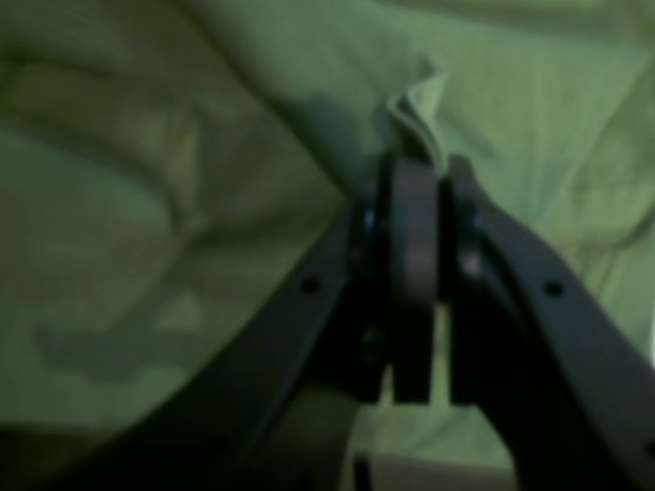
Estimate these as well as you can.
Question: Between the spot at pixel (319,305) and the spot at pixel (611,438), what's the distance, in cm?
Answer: Approx. 4.1 centimetres.

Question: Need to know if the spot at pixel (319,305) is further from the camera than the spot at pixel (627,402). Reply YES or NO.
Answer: YES.

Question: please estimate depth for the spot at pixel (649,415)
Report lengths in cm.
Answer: Approx. 5.6 centimetres.

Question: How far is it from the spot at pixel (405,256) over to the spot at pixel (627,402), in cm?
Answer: Approx. 4.0 centimetres.

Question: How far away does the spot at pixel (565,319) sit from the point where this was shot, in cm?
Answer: Approx. 7.1 centimetres.

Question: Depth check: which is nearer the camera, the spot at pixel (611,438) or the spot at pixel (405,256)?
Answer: The spot at pixel (611,438).

